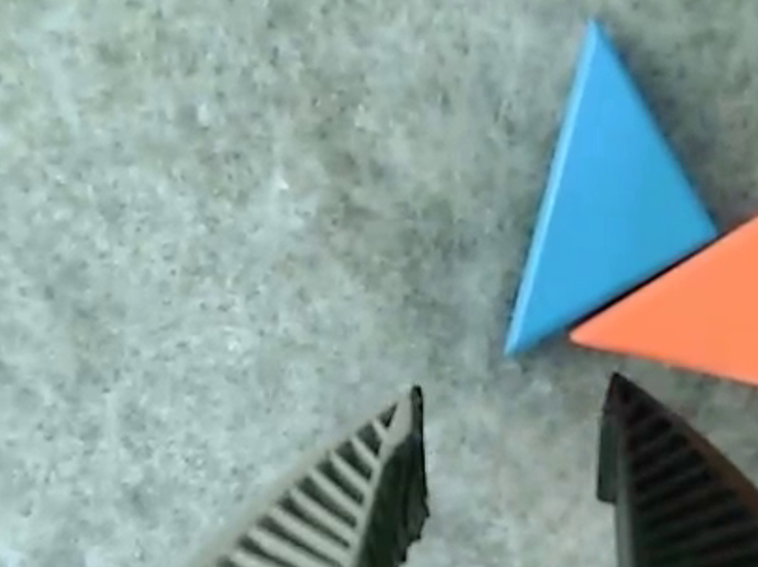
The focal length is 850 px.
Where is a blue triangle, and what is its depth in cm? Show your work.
Position in the image: (620, 218)
Opposite edges: (547, 187), (715, 231)
Apparent size = √((715 − 547)² + (231 − 187)²) = 174 px
Physical size ≈ 2.3 cm
Depth = focal length × physical size / apparent size = 850 × 2.3 / 174 = 11.2 cm
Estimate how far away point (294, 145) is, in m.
0.124
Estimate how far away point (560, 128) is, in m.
0.121
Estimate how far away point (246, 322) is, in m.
0.130
